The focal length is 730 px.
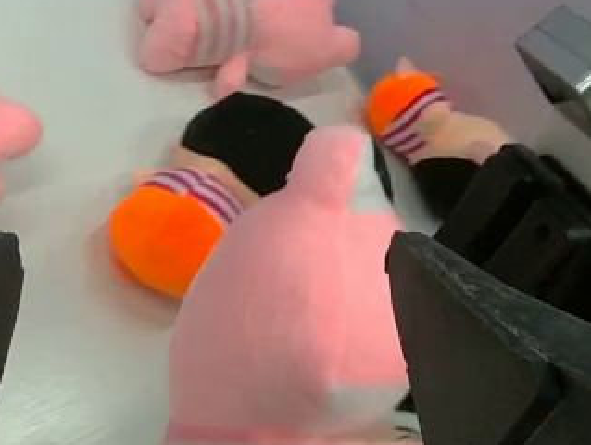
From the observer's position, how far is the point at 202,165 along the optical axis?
48.3cm

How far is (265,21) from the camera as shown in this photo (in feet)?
1.98

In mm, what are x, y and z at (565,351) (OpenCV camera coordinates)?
(31, 15, 87)

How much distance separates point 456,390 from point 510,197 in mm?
202

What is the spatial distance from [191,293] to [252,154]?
238mm

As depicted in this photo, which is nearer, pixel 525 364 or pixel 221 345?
pixel 525 364

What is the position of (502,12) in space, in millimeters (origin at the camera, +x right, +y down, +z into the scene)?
(194, -198, 686)

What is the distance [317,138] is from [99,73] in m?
0.35

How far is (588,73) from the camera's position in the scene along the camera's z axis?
0.25 meters

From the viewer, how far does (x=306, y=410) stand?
0.23 m

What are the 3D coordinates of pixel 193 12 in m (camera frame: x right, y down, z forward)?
(-0.081, -0.167, 0.560)

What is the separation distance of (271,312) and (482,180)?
114mm

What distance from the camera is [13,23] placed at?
537mm

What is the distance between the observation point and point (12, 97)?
1.655 ft

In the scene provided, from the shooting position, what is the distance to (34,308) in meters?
0.44

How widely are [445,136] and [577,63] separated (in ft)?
1.35

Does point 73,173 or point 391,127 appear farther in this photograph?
point 391,127

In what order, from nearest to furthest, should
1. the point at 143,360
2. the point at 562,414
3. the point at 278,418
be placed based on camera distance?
the point at 562,414, the point at 278,418, the point at 143,360

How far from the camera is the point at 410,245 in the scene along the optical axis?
136mm

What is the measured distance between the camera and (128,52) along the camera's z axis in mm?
590

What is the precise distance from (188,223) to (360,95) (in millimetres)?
349

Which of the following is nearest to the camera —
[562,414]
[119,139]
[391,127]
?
[562,414]

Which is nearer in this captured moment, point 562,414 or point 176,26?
point 562,414
